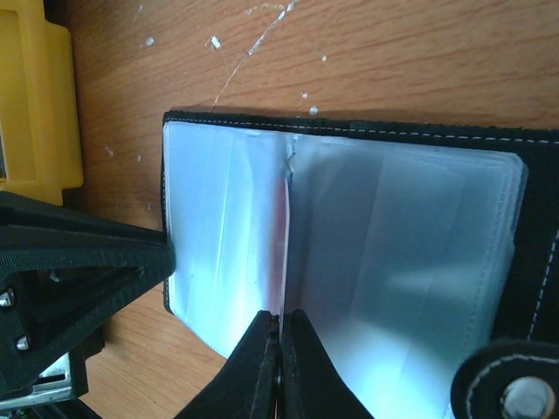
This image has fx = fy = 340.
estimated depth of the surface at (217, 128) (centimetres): 13.8
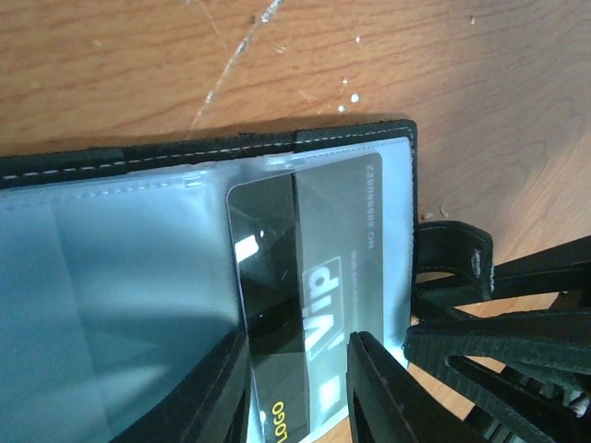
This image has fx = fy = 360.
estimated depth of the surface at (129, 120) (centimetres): 7.5
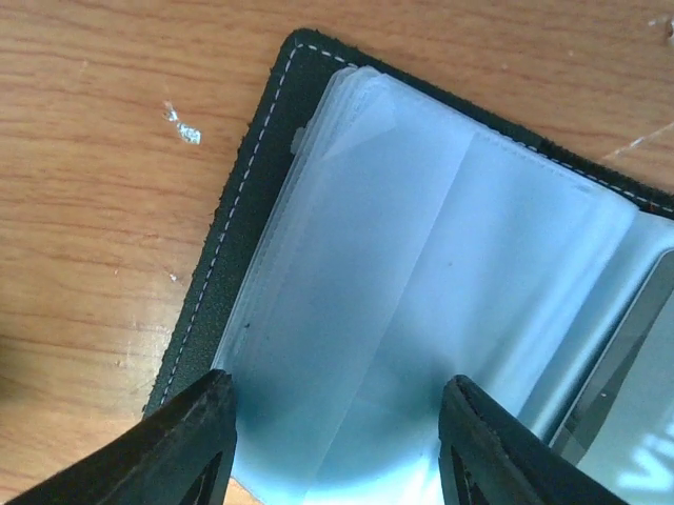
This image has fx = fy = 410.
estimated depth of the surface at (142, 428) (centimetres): 6.4
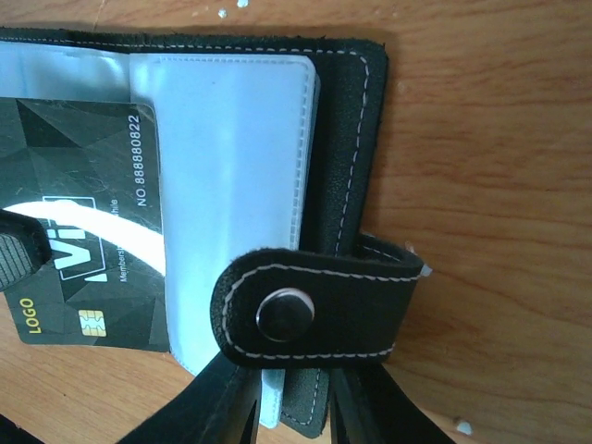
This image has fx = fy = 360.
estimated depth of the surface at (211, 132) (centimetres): 8.8
